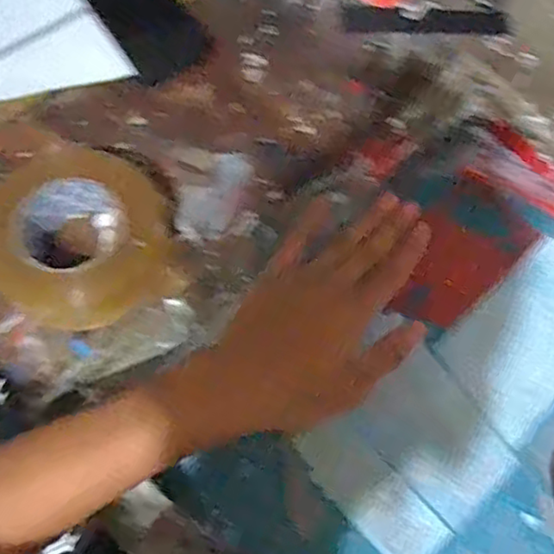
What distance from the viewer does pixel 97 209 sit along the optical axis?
0.55 meters

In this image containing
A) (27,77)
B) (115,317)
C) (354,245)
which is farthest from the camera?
(27,77)

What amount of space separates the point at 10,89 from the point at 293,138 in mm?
263

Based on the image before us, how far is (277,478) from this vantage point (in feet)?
1.53

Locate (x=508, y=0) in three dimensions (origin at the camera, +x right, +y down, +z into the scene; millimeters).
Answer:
(241, -287, 644)

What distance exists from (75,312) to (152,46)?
0.28 meters

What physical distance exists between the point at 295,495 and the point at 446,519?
0.11 metres

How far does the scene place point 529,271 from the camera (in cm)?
52.9

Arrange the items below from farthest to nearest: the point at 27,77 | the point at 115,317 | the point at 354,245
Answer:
the point at 27,77 > the point at 115,317 > the point at 354,245

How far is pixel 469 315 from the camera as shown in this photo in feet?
1.70

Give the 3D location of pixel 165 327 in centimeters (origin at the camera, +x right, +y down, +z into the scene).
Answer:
(-7.9, 3.6, 47.4)

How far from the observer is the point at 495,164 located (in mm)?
559

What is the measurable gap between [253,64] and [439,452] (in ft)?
1.28

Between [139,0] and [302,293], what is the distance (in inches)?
15.83

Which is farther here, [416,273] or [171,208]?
[416,273]

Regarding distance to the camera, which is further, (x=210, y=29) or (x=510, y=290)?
(x=210, y=29)

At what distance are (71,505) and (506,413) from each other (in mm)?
313

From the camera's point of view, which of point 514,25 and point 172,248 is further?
point 514,25

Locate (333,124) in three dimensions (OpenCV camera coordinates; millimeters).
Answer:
(53, -142, 594)

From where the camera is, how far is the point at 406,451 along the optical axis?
48.1cm

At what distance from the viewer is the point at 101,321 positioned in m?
0.51

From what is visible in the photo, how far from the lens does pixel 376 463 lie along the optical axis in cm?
47.7

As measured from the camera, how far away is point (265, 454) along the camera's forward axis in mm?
468
